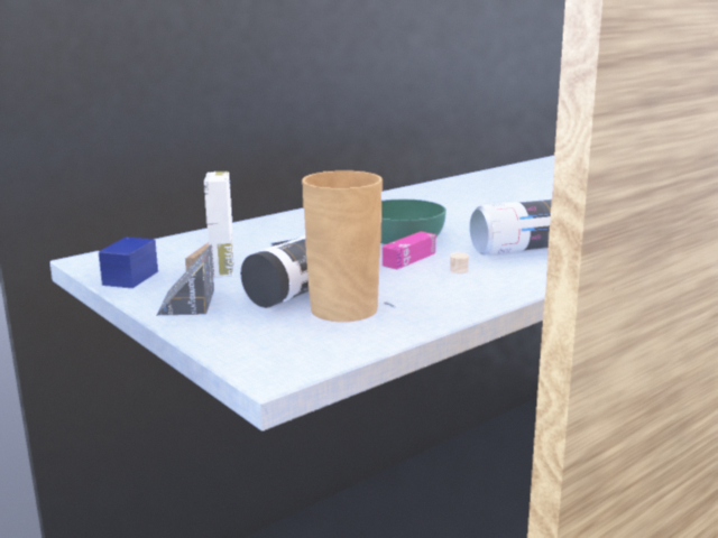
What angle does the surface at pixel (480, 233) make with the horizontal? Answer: about 90 degrees
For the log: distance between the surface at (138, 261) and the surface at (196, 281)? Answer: about 13.5 cm
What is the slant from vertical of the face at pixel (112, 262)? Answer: about 0 degrees
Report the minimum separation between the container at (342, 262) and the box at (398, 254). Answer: about 10.7 cm
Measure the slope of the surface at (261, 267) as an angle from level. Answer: about 90 degrees
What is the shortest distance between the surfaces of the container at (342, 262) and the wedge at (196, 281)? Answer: about 11.3 cm
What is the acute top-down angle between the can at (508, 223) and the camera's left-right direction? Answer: about 18 degrees
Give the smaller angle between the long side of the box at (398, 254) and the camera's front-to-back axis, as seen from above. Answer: about 40 degrees
